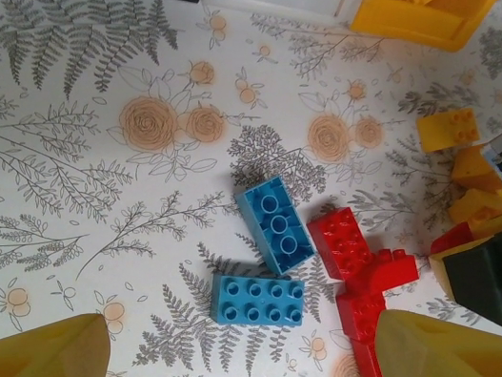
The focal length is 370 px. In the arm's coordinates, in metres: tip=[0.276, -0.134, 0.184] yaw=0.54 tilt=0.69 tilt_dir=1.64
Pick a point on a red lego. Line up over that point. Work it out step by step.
Red lego: pixel (341, 244)
Spot straight below the gripper: (155, 280)
Error right in the picture ~ 0.135 m
Error up in the picture ~ 0.021 m
Picture right, in the arm's axes = (cos(yaw), sin(yaw)) = (cos(0.54), sin(0.54)) = (0.858, 0.514)
Picture up, in the arm's axes = (-sin(yaw), cos(yaw)) = (-0.514, 0.858)
Move = error right * picture right + error up * picture up = 0.135 * (0.858, 0.514) + 0.021 * (-0.514, 0.858) = (0.105, 0.087) m
Target = tip + move = (0.276, -0.134) + (0.105, 0.087) = (0.381, -0.047) m
Distance to move = sqrt(0.105**2 + 0.087**2) = 0.136 m
Lined up before the move (within 0.02 m)? 0.136 >= 0.02, so no
